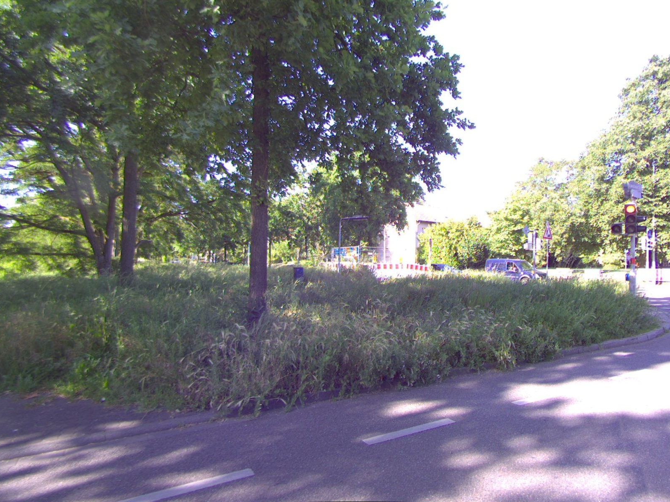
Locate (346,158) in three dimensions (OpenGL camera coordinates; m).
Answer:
(0.23, 1.76, -8.18)

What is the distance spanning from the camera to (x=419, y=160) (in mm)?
7025

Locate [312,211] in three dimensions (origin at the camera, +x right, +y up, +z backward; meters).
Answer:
(-2.20, 3.88, -42.19)

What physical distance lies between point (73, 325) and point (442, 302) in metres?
6.13

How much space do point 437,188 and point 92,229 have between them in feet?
77.0

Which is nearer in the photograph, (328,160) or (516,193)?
(328,160)

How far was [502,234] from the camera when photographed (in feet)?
131

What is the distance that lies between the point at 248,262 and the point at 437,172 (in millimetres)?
3491

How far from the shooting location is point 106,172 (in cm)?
1762

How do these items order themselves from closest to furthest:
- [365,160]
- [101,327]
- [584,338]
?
[101,327]
[584,338]
[365,160]

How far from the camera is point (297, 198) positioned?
44.5 m

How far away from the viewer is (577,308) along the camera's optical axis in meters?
7.83

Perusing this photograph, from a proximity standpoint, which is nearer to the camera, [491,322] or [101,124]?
[101,124]

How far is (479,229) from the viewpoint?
167 feet

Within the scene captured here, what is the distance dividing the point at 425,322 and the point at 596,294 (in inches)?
186

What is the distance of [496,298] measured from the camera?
9.00 m

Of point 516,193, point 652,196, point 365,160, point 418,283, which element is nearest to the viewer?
point 365,160

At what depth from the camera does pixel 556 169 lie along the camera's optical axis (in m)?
52.2

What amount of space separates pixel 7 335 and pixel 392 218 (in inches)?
1137

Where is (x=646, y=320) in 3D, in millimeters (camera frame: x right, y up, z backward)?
(7261, -1558, -9164)

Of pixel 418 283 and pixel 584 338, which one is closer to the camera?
pixel 584 338

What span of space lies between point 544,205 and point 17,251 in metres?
34.2

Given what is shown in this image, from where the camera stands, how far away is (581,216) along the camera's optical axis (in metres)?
33.4
